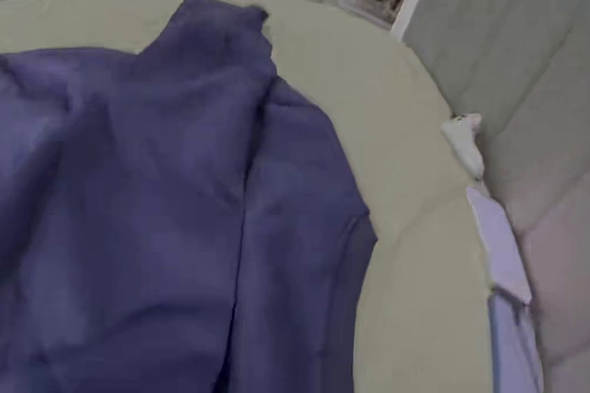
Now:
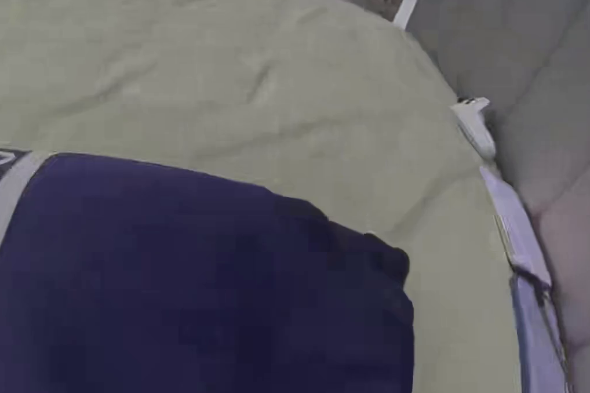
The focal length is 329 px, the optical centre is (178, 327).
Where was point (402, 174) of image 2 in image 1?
[391, 193]
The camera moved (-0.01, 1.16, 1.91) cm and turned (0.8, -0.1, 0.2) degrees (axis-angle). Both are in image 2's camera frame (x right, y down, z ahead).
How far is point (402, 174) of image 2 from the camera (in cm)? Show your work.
Match in image 1: (391, 193)
Lens distortion: too large to triangulate
Depth by eye ≈ 19.2 cm
